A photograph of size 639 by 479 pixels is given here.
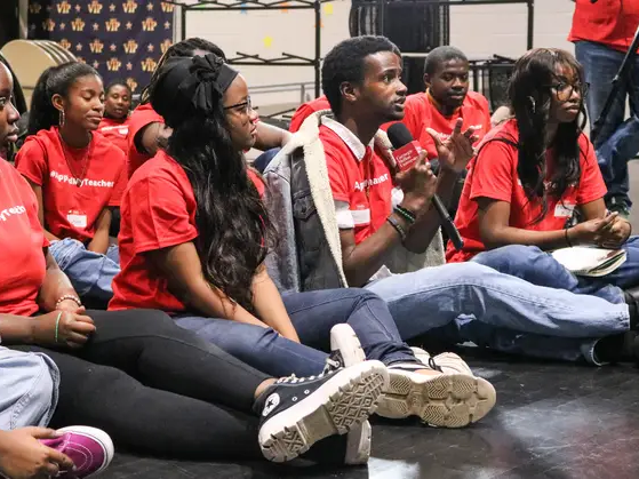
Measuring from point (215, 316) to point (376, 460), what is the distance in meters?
0.46

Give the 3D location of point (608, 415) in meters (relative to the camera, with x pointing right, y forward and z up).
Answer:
(0.67, 2.60, -0.41)

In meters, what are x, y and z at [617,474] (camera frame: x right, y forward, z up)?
(0.59, 2.22, -0.47)

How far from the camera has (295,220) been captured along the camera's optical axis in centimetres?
281

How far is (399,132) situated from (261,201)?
2.13ft

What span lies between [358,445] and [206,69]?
0.91m

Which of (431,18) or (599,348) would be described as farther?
(431,18)

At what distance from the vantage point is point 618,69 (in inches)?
195

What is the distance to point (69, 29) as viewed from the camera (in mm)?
8025

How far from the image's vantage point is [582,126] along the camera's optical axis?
343cm

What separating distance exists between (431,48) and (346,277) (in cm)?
389

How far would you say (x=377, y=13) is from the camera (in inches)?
256

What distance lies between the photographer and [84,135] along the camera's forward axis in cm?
357

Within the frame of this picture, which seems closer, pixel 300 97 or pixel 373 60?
pixel 373 60

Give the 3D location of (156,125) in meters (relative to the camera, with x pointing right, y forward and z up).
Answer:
(-0.49, 3.40, 0.35)

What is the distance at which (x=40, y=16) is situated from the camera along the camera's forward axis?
8.09 meters

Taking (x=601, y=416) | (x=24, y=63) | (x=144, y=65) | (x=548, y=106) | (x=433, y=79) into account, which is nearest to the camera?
(x=601, y=416)

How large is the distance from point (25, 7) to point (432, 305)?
19.9ft

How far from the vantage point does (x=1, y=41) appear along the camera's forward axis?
25.8 feet

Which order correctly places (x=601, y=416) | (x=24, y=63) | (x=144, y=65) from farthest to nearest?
1. (x=144, y=65)
2. (x=24, y=63)
3. (x=601, y=416)

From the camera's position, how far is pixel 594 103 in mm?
5082

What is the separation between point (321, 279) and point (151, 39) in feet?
17.8

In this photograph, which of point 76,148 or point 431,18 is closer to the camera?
point 76,148
